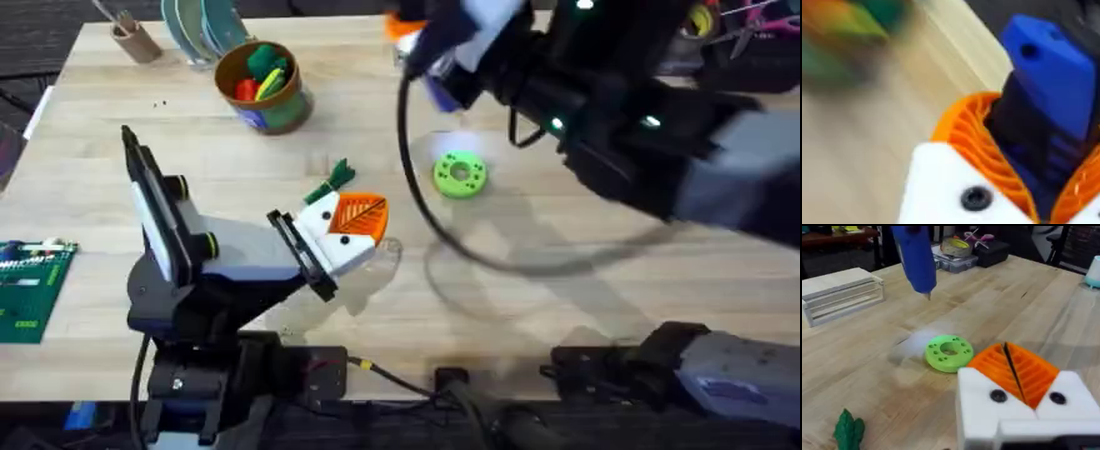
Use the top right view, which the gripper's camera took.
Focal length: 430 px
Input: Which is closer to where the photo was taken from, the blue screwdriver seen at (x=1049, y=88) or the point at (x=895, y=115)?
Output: the blue screwdriver seen at (x=1049, y=88)
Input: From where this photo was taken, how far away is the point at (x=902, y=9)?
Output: approximately 0.479 m
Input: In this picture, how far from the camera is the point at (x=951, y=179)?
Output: approximately 0.137 m
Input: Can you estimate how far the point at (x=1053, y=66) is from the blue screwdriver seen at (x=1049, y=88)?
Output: approximately 0.008 m
